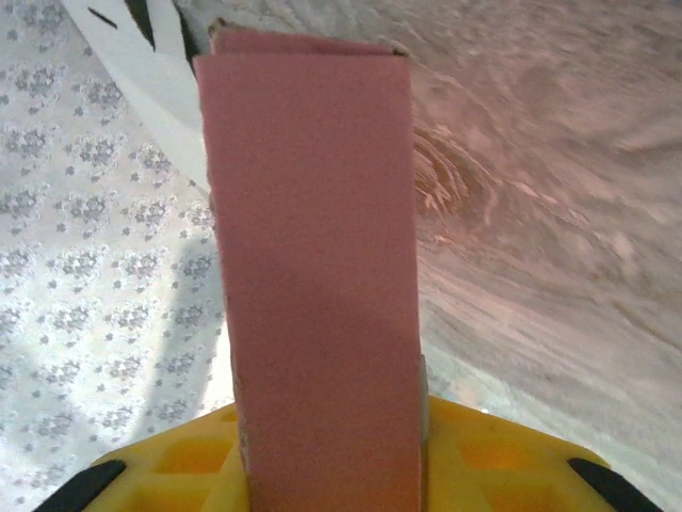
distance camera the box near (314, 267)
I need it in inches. 2.3 in.
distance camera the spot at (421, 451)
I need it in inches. 2.7 in.
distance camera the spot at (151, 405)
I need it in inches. 28.0 in.
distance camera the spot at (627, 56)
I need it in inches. 3.3 in.
